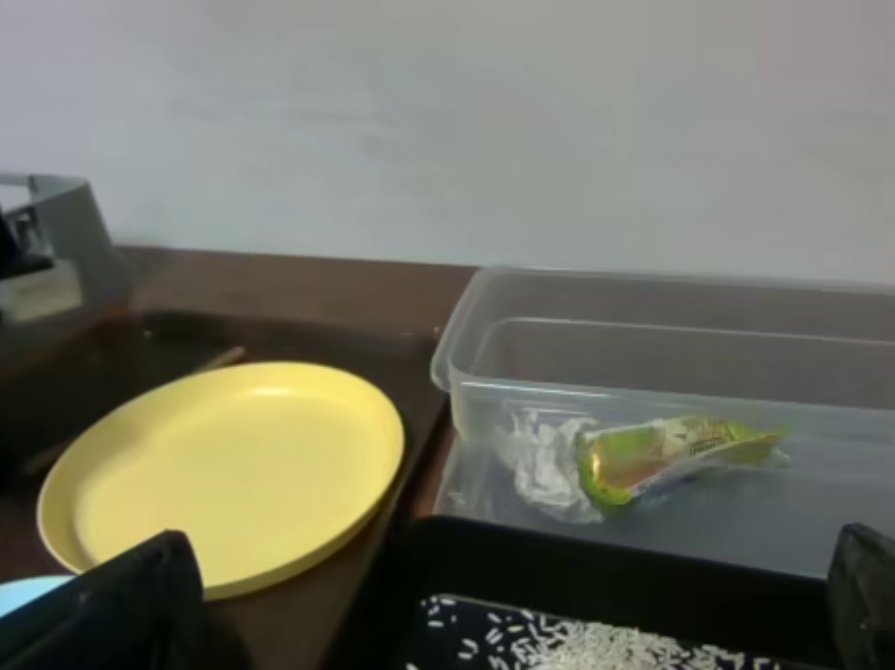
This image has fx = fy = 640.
**If the end effector travels 12cm straight along where it's pointed, does it stop short of the pale yellow plate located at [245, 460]?**
yep

**By how much, and which way, is the pale yellow plate off to the side of the gripper? Give it in centimetres. Roughly is fine. Digits only. Use signs: + is right.**
-15

